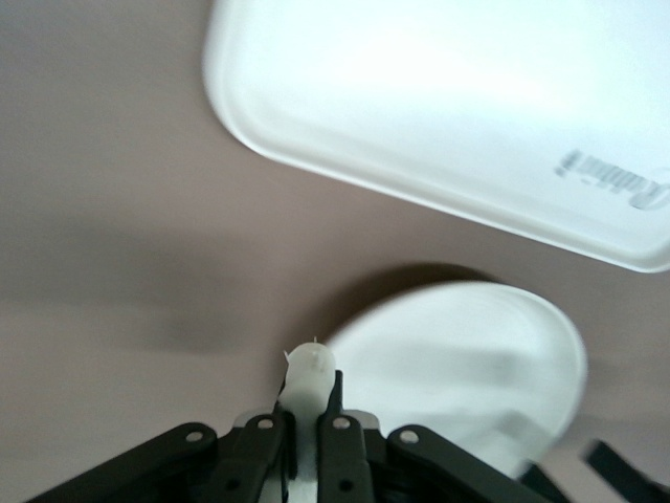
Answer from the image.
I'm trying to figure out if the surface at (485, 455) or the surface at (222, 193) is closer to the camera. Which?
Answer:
It's the surface at (222, 193).
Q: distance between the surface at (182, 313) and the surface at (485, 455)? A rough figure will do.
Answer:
~25 centimetres
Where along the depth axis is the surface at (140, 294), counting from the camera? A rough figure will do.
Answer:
Close to 21 centimetres.
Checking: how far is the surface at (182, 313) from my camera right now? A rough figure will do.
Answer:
I'd estimate 22 centimetres.
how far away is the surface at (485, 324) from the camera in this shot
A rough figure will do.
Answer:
Roughly 26 centimetres.
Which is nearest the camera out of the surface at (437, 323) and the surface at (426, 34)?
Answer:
Should be the surface at (426, 34).
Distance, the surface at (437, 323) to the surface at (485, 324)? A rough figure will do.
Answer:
Somewhere around 3 centimetres.
